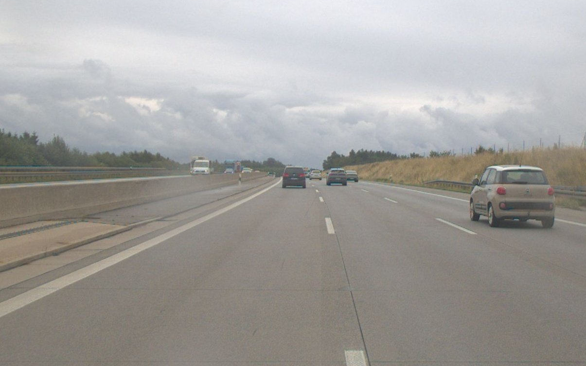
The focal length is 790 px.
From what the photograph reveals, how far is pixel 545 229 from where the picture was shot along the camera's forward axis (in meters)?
20.4

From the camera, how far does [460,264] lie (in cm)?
1278

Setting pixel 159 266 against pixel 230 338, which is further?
pixel 159 266

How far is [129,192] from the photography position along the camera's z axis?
2906 cm

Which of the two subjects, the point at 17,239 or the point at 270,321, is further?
the point at 17,239

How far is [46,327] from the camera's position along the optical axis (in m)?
7.80

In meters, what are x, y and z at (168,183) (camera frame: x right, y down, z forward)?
(-5.75, 0.04, 37.30)

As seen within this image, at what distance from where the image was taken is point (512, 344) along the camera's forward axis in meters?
6.93

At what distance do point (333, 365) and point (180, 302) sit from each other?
133 inches

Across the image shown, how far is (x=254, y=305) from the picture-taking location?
8.91 meters

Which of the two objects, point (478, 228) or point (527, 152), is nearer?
point (478, 228)

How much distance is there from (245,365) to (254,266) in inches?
250

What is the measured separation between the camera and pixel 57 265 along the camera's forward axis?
41.8ft

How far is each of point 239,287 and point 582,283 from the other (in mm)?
4674

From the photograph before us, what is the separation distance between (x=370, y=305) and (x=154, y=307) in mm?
2402

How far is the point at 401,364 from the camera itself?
6224mm

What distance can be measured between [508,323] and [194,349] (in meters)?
3.07

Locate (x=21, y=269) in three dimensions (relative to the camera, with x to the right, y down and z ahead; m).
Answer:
(-4.10, 1.25, 12.35)

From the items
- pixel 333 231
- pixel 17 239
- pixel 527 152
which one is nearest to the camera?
pixel 17 239

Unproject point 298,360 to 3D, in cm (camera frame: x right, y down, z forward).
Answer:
(5, 136, 638)

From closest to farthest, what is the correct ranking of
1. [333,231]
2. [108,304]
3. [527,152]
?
[108,304] → [333,231] → [527,152]

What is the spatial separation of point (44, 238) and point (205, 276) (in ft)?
19.4

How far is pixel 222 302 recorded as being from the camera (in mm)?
9245
